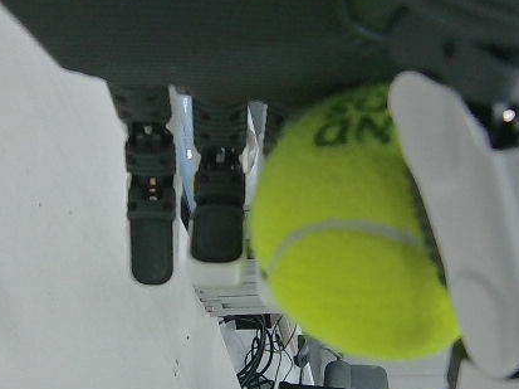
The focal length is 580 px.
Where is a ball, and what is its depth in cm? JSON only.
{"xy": [355, 241], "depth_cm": 10.2}
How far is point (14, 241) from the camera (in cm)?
37.8
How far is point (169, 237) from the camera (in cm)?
18.2
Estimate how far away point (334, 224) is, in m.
0.10
